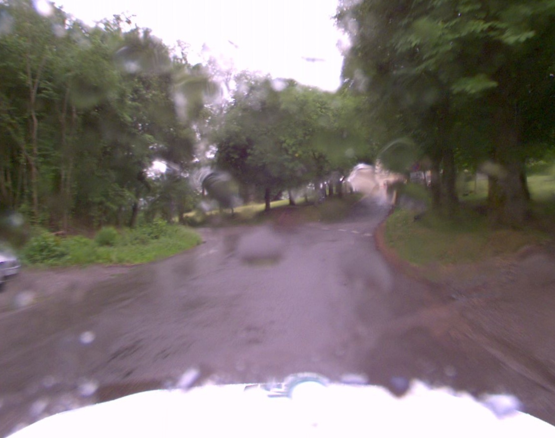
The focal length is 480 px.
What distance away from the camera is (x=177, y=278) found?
39.1ft

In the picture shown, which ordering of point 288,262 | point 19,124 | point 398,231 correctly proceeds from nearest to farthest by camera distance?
point 288,262 < point 398,231 < point 19,124

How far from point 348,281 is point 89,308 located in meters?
4.85

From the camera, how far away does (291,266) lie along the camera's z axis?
12.8m

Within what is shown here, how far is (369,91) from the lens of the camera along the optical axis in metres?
13.4

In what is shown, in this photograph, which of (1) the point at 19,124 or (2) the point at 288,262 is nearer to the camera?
(2) the point at 288,262

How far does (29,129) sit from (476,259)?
23.0 m

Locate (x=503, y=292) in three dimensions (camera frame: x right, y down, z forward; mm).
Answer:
(3535, 1133, 7630)

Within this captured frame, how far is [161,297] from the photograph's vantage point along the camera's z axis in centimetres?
917

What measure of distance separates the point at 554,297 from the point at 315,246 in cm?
1195

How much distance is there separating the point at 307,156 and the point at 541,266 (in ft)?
142

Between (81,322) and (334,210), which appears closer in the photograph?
(81,322)

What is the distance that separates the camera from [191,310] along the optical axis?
25.1ft

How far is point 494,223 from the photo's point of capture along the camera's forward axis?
37.0ft

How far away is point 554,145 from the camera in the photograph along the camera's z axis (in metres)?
30.2

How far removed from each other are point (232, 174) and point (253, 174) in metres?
4.04

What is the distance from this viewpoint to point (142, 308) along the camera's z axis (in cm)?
815

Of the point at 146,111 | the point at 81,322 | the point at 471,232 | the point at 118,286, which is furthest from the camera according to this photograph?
the point at 146,111

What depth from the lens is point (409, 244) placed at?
14.4 meters

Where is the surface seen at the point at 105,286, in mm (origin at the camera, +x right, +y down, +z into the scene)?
(-4092, 1568, 11534)

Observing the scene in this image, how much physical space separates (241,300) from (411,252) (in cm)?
621

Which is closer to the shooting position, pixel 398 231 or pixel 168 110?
pixel 398 231

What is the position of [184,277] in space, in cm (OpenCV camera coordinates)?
(-226, 140, 1181)
